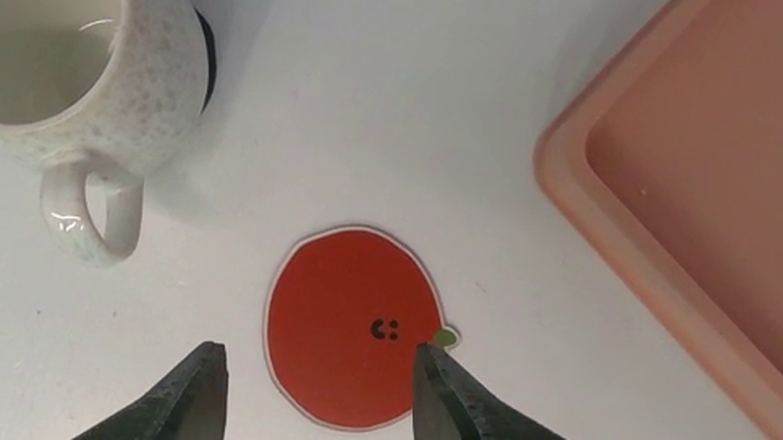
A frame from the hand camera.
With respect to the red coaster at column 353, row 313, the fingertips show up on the left side of the frame.
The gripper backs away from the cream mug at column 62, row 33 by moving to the right.
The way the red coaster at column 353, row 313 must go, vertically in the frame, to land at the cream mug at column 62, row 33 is up.
